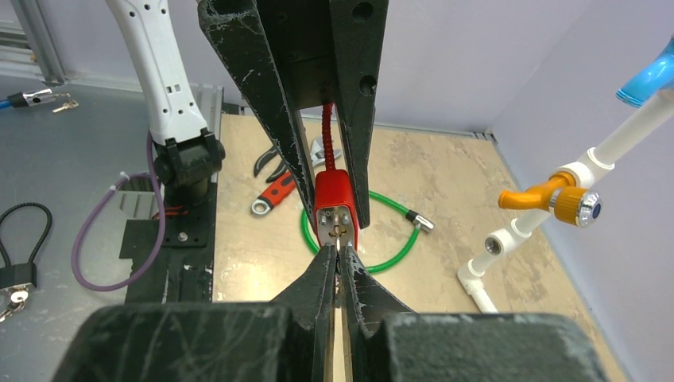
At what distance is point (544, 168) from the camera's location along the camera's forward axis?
827 mm

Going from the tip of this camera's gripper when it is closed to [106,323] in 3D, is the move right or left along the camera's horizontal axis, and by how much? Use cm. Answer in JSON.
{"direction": "left", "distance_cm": 2.0}

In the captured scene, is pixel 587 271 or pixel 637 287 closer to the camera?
pixel 637 287

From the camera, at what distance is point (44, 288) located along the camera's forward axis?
0.439 metres

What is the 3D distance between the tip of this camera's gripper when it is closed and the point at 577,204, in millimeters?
287

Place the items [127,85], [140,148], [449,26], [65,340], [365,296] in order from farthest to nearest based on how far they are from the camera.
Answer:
1. [449,26]
2. [127,85]
3. [140,148]
4. [65,340]
5. [365,296]

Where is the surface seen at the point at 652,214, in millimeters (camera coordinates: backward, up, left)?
(-612, -34, -554)

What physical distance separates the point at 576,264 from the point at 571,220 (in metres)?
0.506

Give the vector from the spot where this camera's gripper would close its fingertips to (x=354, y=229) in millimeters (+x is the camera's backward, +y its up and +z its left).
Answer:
(-12, 10, -7)

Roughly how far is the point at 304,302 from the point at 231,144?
25.50 inches

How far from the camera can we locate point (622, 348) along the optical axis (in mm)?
643

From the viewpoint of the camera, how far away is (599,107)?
2.306 ft

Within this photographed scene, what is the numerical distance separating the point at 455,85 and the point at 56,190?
83.7 cm

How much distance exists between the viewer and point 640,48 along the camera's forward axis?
637 millimetres

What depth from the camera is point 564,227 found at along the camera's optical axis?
768 mm

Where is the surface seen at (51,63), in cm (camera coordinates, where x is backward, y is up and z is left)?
(-61.7, 23.9, 52.8)

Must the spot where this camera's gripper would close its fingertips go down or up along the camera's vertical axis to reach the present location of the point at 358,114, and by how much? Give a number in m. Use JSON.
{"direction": "up", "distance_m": 0.063}

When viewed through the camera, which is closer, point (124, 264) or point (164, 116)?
point (164, 116)

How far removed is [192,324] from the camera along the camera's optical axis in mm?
32

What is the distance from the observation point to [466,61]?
809 mm

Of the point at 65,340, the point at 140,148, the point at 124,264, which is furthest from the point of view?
the point at 140,148

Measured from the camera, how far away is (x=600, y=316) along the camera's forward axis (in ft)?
2.235

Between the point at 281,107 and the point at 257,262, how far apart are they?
1.439ft

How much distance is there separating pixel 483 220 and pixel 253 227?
0.488 meters

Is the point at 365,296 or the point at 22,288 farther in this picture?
the point at 22,288

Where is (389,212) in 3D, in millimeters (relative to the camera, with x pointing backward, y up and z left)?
(-691, -33, -93)

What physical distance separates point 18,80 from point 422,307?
32.31 inches
